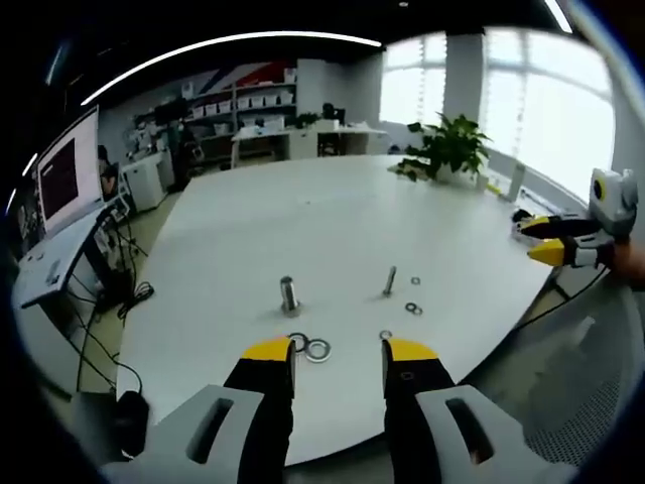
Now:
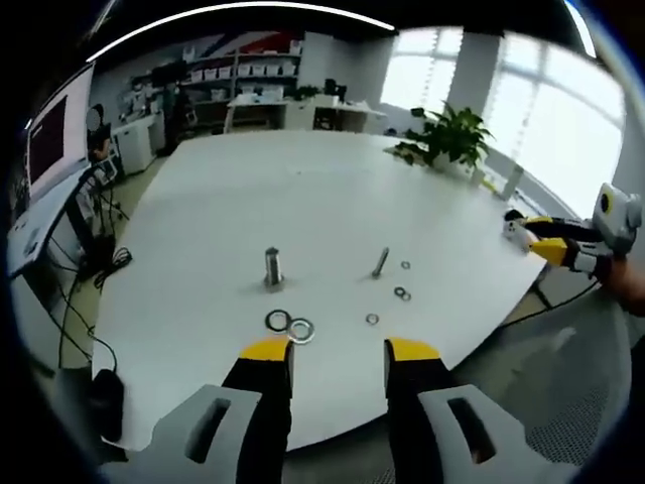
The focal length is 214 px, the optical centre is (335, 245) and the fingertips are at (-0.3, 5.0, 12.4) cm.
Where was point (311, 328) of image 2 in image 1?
[327, 347]
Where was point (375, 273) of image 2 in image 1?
[386, 292]
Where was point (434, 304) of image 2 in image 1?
[445, 315]
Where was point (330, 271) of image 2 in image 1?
[342, 294]
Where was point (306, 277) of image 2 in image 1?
[321, 302]
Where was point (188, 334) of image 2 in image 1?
[211, 359]
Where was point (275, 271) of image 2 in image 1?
[291, 298]
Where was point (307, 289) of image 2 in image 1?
[323, 313]
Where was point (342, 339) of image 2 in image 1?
[356, 356]
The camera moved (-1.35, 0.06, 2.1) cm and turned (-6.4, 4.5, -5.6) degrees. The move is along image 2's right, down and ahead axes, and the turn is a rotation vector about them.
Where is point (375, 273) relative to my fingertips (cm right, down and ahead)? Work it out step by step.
In image 1: (386, 292)
Lens distortion: too large to triangulate
Depth by eye ≈ 34.1 cm
Right of the camera = (x − centre x) × depth / focal length = (375 − 335) × 34.1 / 214 = 6.4 cm
Down from the camera = (y − centre y) × depth / focal length = (273 − 245) × 34.1 / 214 = 4.5 cm
From the fingertips = (right, down, depth) − fingertips = (6.4, 4.5, 34.1) − (-0.3, 5.0, 12.4) = (6.7, -0.5, 21.7) cm
Would closing now pinch that exact spot? no
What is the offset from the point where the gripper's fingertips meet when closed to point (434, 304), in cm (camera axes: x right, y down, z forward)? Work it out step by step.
In image 1: (445, 315)
Lens distortion: too large to triangulate
Depth by eye ≈ 31.8 cm
Right of the camera ≈ 16.5 cm
Down from the camera ≈ 9.6 cm
From the fingertips = (right, down, depth) − fingertips = (16.5, 9.6, 31.8) − (-0.3, 5.0, 12.4) = (16.8, 4.6, 19.4) cm
Would closing now pinch that exact spot? no
